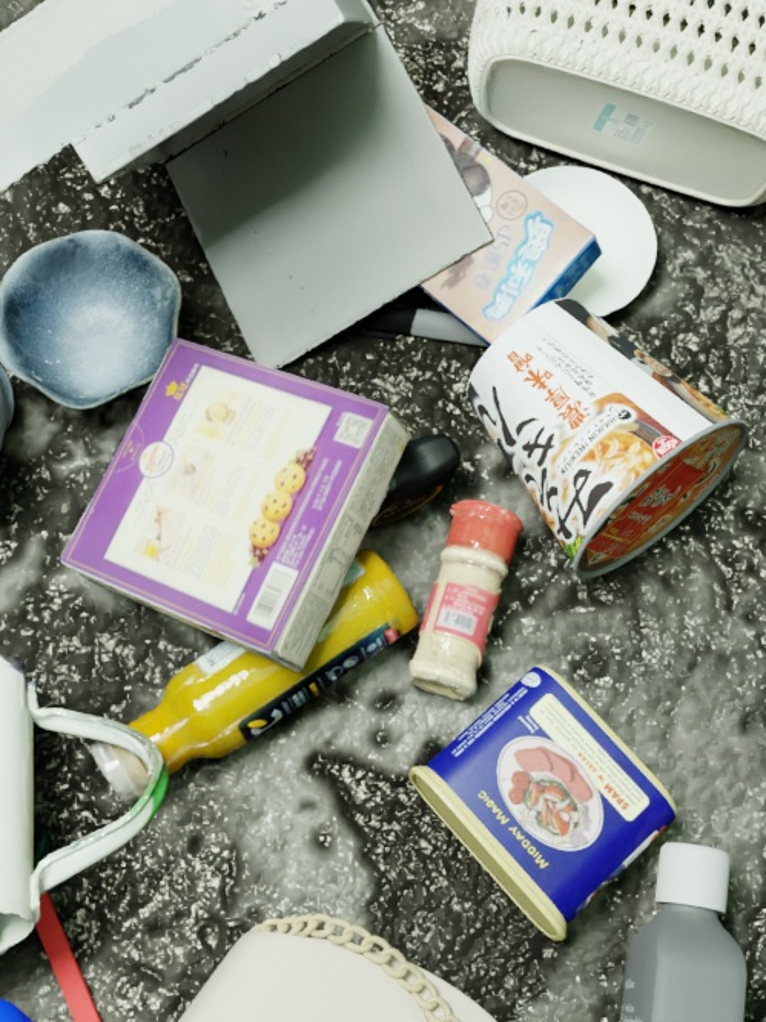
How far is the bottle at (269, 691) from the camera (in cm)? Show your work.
Edge pixels: (107, 777), (401, 582)
True size ≈ 19.3 cm
Size in pixels = √((401 − 107)² + (777 − 582)²) = 353 px
Focal length ≈ 1410 px
Distance = focal length × true size ÷ size in pixels = 1410 × 19.3 ÷ 353 = 77.1 cm
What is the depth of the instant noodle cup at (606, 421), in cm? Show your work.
Edge pixels: (498, 336), (683, 519)
True size ≈ 14.7 cm
Size in pixels = √((683 − 498)² + (519 − 336)²) = 260 px
Distance = focal length × true size ÷ size in pixels = 1410 × 14.7 ÷ 260 = 79.7 cm
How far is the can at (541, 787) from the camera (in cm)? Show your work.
Edge pixels: (472, 721), (614, 877)
True size ≈ 11.4 cm
Size in pixels = √((614 − 472)² + (877 − 721)²) = 211 px
Distance = focal length × true size ÷ size in pixels = 1410 × 11.4 ÷ 211 = 76.2 cm
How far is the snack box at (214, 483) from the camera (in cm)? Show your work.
Edge pixels: (296, 376), (178, 620)
True size ≈ 14.6 cm
Size in pixels = √((296 − 178)² + (620 − 376)²) = 271 px
Distance = focal length × true size ÷ size in pixels = 1410 × 14.6 ÷ 271 = 76.0 cm
